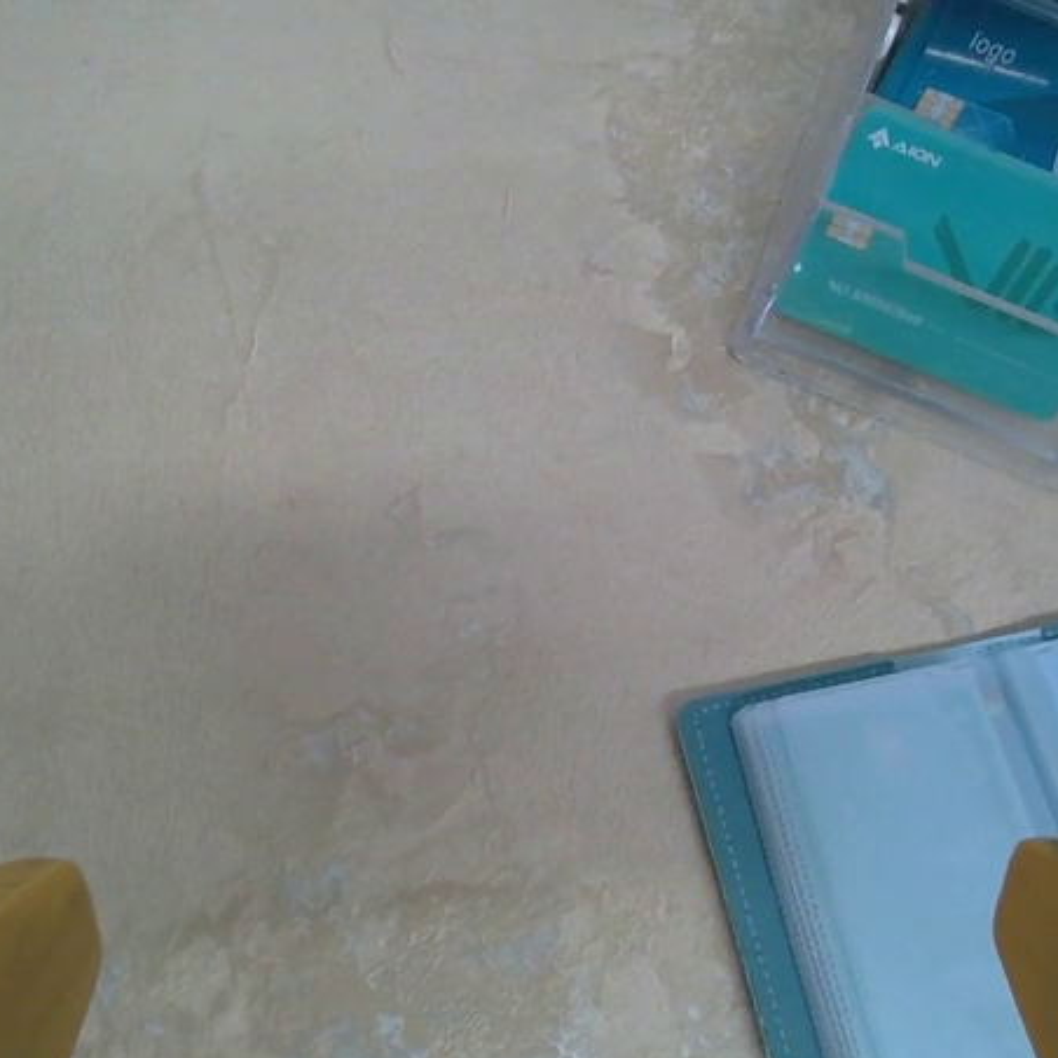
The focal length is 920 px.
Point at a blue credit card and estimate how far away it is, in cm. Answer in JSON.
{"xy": [963, 263], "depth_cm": 23.7}
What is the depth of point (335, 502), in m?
0.227
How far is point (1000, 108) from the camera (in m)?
0.233
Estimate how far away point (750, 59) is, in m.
0.299
